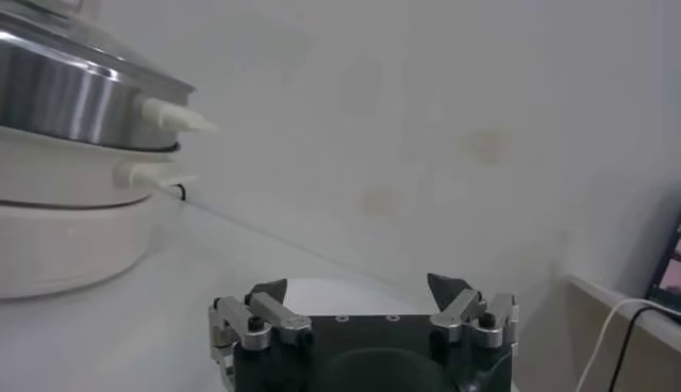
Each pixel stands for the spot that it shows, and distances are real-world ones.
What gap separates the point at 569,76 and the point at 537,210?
24.5 cm

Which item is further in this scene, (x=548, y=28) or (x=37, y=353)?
(x=548, y=28)

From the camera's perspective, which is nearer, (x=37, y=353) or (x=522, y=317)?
(x=37, y=353)

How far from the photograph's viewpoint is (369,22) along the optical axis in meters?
0.632

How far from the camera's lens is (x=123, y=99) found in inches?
11.60

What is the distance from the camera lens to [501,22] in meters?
0.613

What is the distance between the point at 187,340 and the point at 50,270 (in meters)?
0.132

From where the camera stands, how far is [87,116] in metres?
0.275

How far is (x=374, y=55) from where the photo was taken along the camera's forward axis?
25.14 inches

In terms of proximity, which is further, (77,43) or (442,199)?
(442,199)

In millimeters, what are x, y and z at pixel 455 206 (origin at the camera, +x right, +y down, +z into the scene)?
(214, 7, 667)

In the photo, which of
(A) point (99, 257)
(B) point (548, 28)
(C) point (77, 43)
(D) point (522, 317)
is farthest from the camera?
(D) point (522, 317)

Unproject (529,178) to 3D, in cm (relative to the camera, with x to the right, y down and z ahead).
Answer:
(34.6, -4.5, 64.9)

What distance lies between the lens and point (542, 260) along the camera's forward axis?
672 mm

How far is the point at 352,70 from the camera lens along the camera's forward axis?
0.645 meters

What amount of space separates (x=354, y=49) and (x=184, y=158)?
1.276ft

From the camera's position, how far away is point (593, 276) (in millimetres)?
671

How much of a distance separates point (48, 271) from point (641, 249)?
895mm

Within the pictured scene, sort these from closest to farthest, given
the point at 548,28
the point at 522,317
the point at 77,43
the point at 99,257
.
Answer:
the point at 77,43 < the point at 99,257 < the point at 548,28 < the point at 522,317

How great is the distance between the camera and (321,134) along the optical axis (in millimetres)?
665

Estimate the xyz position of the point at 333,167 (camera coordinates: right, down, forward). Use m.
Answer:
(-0.019, -0.066, 0.672)

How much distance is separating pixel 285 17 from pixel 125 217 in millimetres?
491

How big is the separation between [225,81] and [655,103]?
79.3cm
